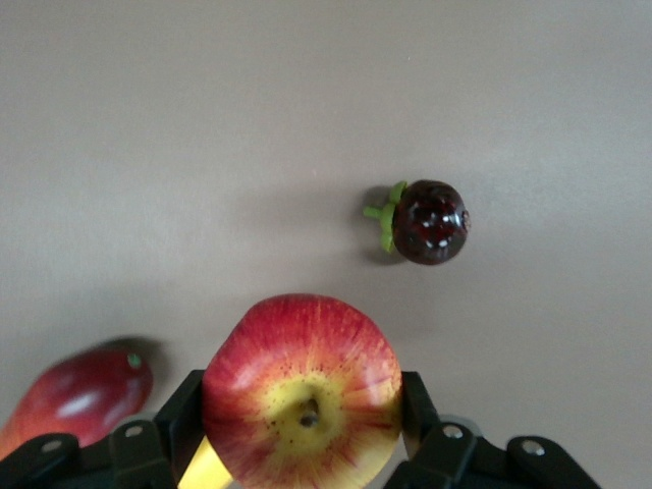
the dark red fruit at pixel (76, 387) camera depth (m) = 0.25
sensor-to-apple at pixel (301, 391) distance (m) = 0.13
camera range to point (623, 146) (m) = 0.34
